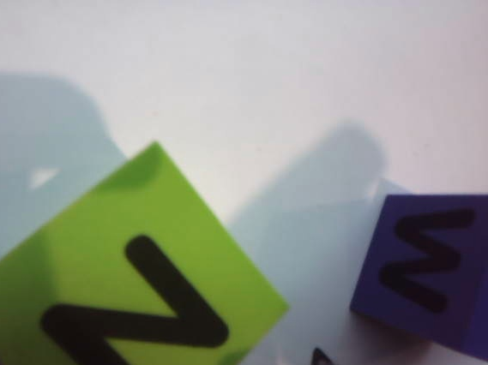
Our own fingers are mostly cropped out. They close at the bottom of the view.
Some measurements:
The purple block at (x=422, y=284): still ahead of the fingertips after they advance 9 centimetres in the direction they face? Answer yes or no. no
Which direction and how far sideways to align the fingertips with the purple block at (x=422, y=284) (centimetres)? right 7.7 centimetres
